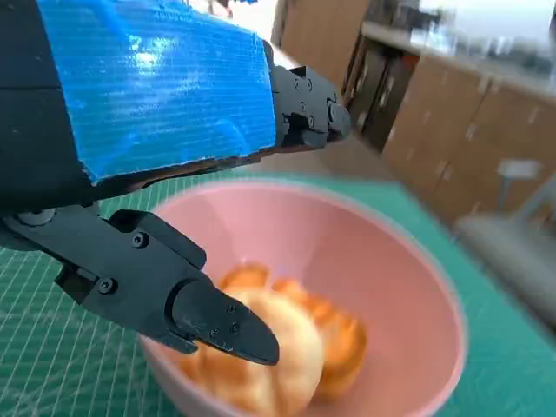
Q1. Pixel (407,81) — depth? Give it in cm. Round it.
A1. 241

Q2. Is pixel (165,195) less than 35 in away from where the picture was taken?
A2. yes

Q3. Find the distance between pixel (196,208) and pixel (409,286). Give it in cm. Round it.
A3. 16

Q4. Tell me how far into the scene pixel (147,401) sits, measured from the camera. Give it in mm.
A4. 207

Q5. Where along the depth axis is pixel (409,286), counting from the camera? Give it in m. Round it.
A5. 0.24

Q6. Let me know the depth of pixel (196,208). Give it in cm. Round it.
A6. 25

